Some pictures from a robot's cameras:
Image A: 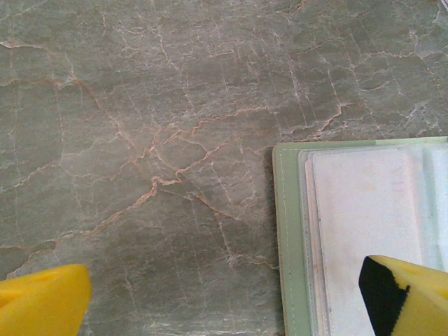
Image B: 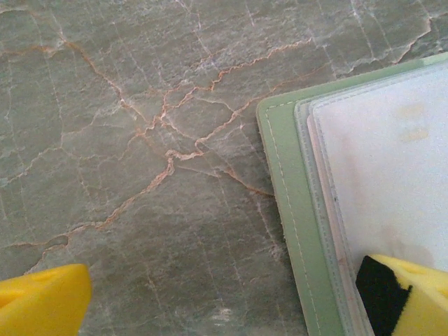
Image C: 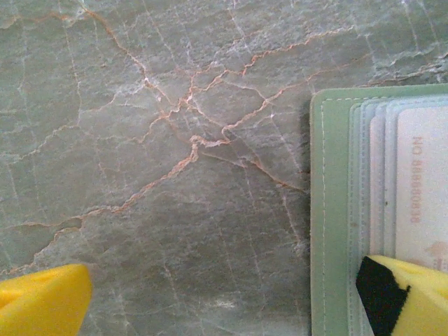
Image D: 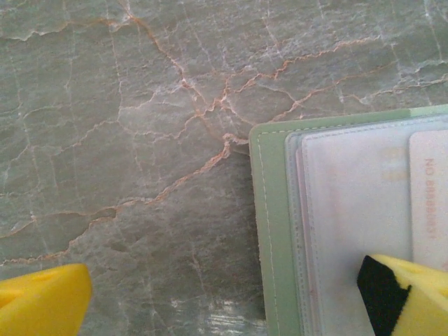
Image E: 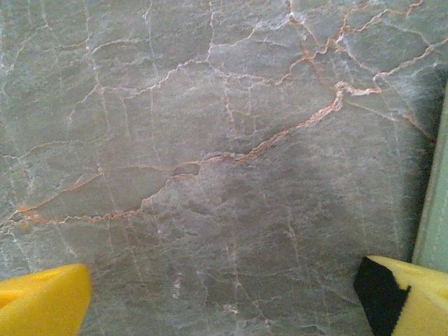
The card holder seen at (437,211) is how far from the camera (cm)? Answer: 8.9
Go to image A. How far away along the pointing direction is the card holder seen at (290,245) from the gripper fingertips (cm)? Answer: 4.1
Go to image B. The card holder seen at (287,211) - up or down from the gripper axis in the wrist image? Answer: up
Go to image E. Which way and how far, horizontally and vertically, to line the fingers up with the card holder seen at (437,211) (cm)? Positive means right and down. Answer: [7.0, -2.1]
